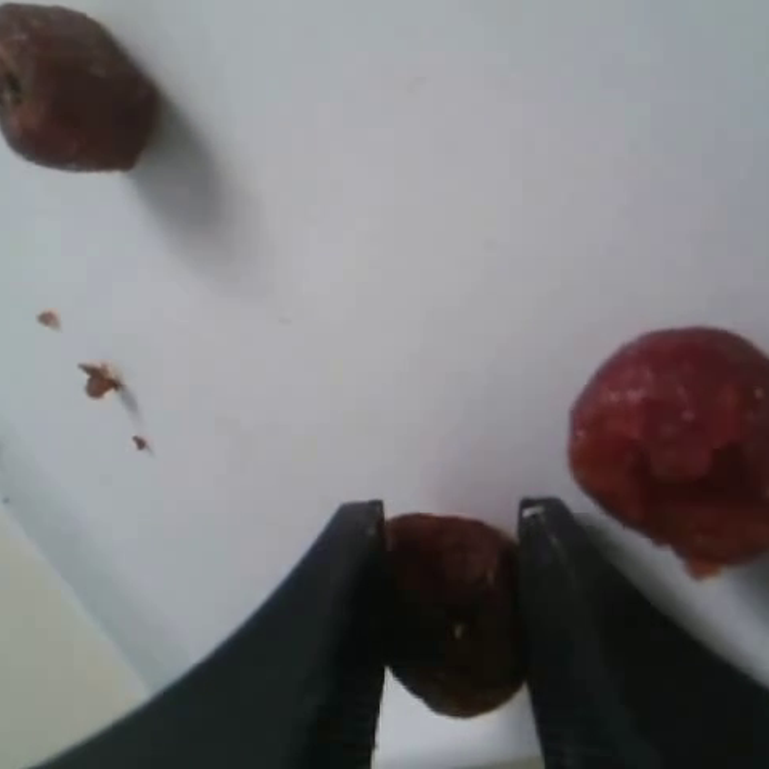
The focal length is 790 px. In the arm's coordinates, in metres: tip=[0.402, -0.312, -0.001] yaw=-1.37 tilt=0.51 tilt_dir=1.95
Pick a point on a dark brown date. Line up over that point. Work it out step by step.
Dark brown date: at (449, 611)
Spot straight below the gripper: (454, 558)
Error right in the image ≈ 0.006 m
Error up in the image ≈ 0.003 m
Image right, in the arm's axes = (cos(yaw), sin(yaw)) = (cos(-1.37), sin(-1.37)) = (0.199, -0.980)
Image up, in the arm's axes = (-sin(yaw), cos(yaw)) = (0.980, 0.199)
Move = error right × image right + error up × image up = 0.006 × (0.199, -0.980) + 0.003 × (0.980, 0.199) = (0.004, -0.005) m
Target = tip + move = (0.402, -0.312) + (0.004, -0.005) = (0.406, -0.317) m
Length of the move = √(0.004² + (-0.005)²) = 0.006 m
Already lined up (within 0.02 m)? 0.006 < 0.02, so yes
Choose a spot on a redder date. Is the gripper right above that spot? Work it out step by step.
Redder date: at (694, 441)
Spot straight below the gripper: (454, 558)
Error right in the image ≈ 0.032 m
Error up in the image ≈ 0.034 m
Image right, in the arm's axes = (cos(yaw), sin(yaw)) = (cos(-1.37), sin(-1.37)) = (0.199, -0.980)
Image up, in the arm's axes = (-sin(yaw), cos(yaw)) = (0.980, 0.199)
Move = error right × image right + error up × image up = 0.032 × (0.199, -0.980) + 0.034 × (0.980, 0.199) = (0.040, -0.025) m
Target = tip + move = (0.402, -0.312) + (0.040, -0.025) = (0.442, -0.337) m
Length of the move = √(0.040² + (-0.025)²) = 0.047 m
Lined up (within 0.02 m)? 0.047 ≥ 0.02, so no
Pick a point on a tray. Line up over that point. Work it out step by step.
Tray: at (462, 193)
Spot straight below the gripper: (454, 558)
Error right in the image ≈ -0.007 m
Error up in the image ≈ 0.052 m
Image right, in the arm's axes = (cos(yaw), sin(yaw)) = (cos(-1.37), sin(-1.37)) = (0.199, -0.980)
Image up, in the arm's axes = (-sin(yaw), cos(yaw)) = (0.980, 0.199)
Move = error right × image right + error up × image up = -0.007 × (0.199, -0.980) + 0.052 × (0.980, 0.199) = (0.050, 0.017) m
Target = tip + move = (0.402, -0.312) + (0.050, 0.017) = (0.452, -0.295) m
Length of the move = √(0.050² + 0.017²) = 0.053 m
Already lined up (within 0.02 m)? 0.053 ≥ 0.02, so no
